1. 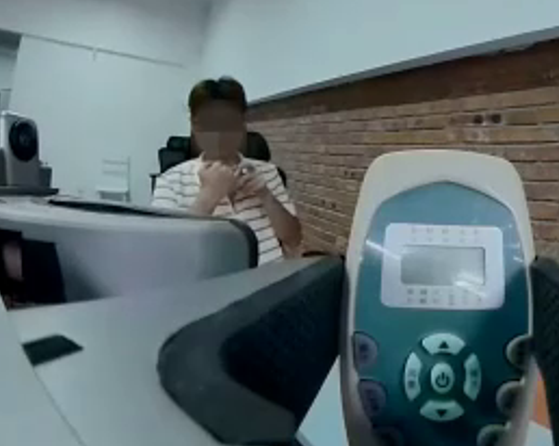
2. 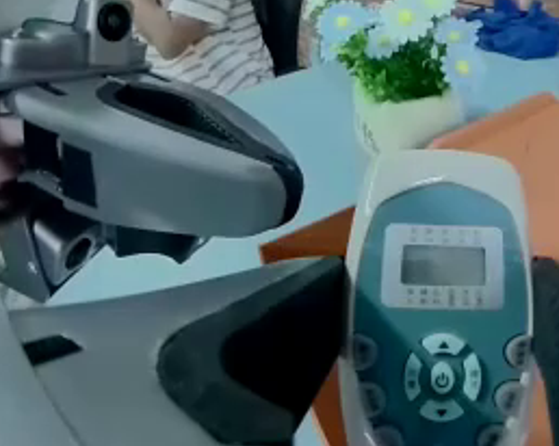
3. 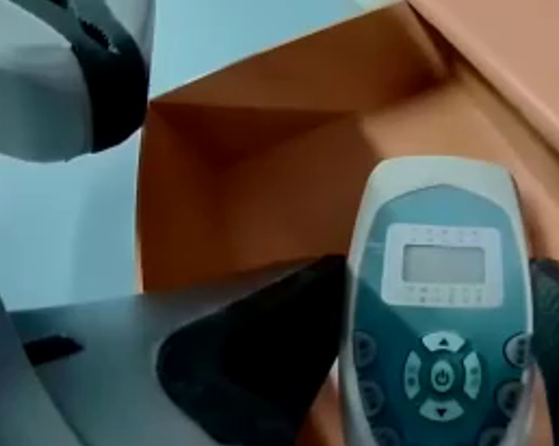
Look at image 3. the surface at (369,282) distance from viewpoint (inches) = 3.8
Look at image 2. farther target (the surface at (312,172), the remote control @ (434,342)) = surface at (312,172)
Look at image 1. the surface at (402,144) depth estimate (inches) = 50.8
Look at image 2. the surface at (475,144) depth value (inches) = 7.5
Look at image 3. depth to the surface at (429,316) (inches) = 3.4
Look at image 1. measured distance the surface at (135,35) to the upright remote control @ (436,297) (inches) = 214.1
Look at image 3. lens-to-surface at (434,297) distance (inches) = 3.4
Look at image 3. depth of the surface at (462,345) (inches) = 3.2
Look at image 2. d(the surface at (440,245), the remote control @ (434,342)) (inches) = 1.1
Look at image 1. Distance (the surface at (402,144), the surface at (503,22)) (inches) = 27.4
